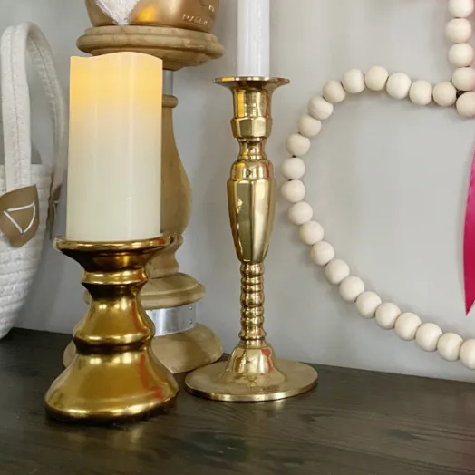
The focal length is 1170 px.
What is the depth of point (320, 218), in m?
0.90
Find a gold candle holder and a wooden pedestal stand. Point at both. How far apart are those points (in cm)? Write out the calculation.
Gold candle holder: at (252, 252), depth ≈ 79.5 cm
Wooden pedestal stand: at (173, 195), depth ≈ 87.4 cm
Difference in the image plane ≈ 7.4 cm
Depth difference = 87.4 - 79.5 = 7.9 cm
Total distance = √(difference in the image plane² + depth difference²) = √(7.4² + 7.9²) = 10.8 cm
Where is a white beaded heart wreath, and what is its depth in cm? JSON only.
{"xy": [473, 106], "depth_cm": 83.6}
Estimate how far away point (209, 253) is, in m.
0.94
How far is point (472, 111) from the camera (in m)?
0.84
